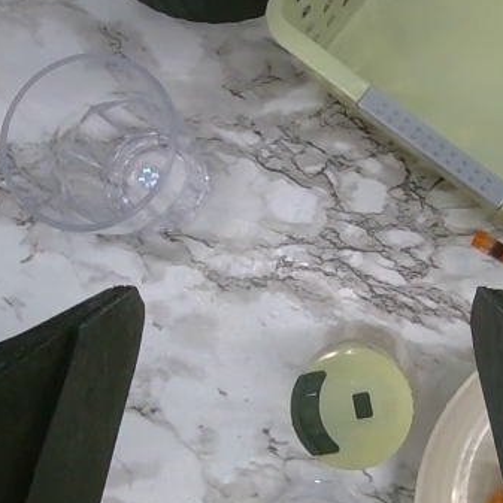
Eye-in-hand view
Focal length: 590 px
I want to add a text label beside the red pen near column 484, row 242 on its side away from the gripper. Should it go to the right or left of the red pen near column 484, row 242?
Right

A crop window starts centred on the image; to move it farther from the red pen near column 484, row 242, should it slide left or right?
Left

If the camera wanted to lean toward the white plate near column 457, row 481, which way would it lean, left or right?
Right

